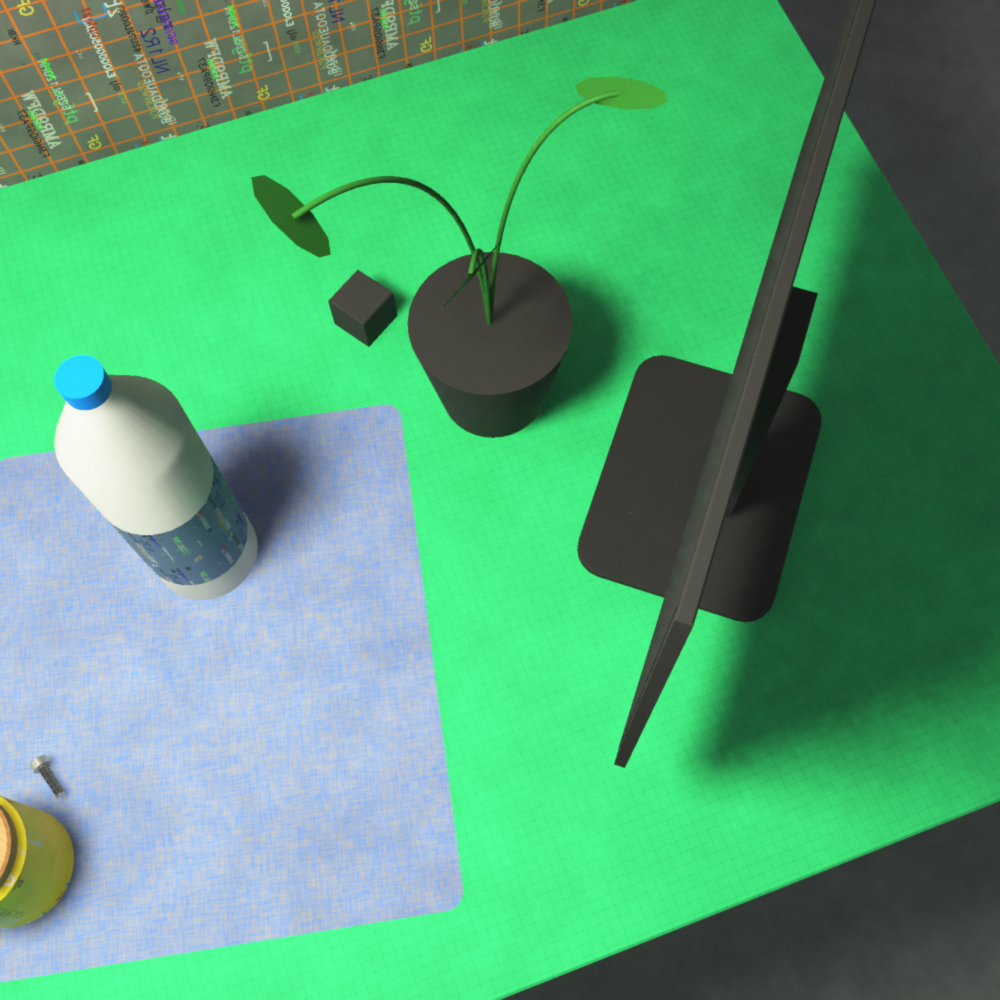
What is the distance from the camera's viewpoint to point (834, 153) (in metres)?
1.147

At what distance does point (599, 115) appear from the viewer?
3.840ft

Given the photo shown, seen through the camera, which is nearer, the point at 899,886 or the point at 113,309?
the point at 113,309

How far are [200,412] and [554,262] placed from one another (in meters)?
0.358

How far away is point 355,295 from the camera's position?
3.430 feet

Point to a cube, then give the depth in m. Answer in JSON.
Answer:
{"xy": [363, 308], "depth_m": 1.040}

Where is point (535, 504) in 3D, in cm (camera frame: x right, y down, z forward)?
(3.1, 0.4, 101.0)

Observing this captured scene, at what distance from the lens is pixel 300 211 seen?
65.8 cm

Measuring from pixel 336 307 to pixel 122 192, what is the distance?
0.278 m

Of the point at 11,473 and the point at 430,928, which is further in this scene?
the point at 11,473

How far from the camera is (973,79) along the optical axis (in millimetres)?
2360

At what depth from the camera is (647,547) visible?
98.3 cm

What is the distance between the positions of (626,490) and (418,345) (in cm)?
22.0

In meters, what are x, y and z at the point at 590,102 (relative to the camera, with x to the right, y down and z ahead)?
(0.056, -0.246, 0.720)

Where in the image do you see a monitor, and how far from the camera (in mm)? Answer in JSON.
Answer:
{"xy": [684, 427], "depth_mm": 1025}

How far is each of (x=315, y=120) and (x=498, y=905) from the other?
77.1cm

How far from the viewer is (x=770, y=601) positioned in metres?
0.963

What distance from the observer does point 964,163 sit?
2.281 metres

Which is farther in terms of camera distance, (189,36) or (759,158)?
(759,158)
